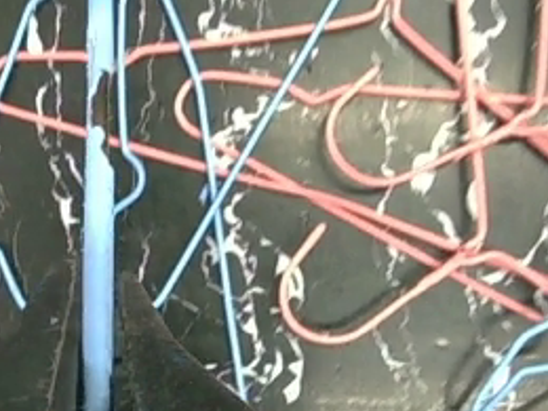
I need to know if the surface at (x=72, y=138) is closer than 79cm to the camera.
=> yep
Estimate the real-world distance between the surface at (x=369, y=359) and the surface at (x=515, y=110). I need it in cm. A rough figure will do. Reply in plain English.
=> From the surface at (x=369, y=359) to the surface at (x=515, y=110) it is 15cm.
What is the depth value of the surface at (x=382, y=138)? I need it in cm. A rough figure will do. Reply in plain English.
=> Measured from the camera, the surface at (x=382, y=138) is 46cm away.
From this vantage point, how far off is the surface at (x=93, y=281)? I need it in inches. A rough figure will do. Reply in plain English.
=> The distance between the lens and the surface at (x=93, y=281) is 5in.
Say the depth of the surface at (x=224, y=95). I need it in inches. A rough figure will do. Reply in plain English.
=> From the lens, the surface at (x=224, y=95) is about 18in away.
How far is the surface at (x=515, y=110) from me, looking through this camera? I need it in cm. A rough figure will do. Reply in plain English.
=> The estimated depth of the surface at (x=515, y=110) from the camera is 47cm.
